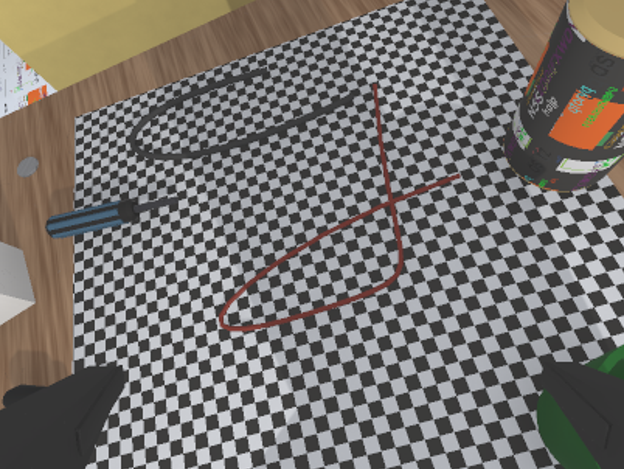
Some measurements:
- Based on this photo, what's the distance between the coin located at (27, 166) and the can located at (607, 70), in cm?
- 43.3 cm
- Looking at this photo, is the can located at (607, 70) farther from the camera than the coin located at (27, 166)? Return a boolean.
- false
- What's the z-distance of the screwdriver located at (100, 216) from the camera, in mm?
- 303 mm
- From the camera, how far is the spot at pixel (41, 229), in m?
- 0.332 m
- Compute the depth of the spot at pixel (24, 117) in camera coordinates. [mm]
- 385 mm
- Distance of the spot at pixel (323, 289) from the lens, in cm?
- 27.2 cm
